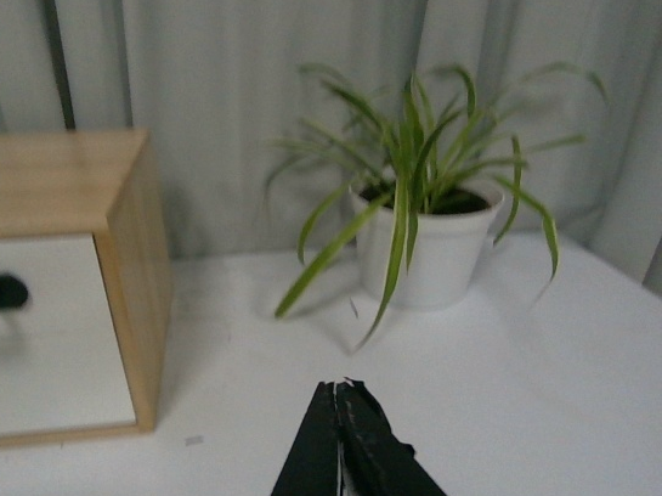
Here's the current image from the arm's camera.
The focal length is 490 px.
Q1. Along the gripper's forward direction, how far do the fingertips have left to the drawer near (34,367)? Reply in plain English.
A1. The remaining forward travel before the fingers are even with the drawer near (34,367) is 21.7 centimeters.

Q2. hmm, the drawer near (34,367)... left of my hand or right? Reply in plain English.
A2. With the gripper as reference, the drawer near (34,367) sits to the left.

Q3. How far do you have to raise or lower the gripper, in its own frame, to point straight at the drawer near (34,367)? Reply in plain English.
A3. The TCP, moving up or down in the gripper frame to center on the drawer near (34,367), needs to go 17.7 centimeters down.

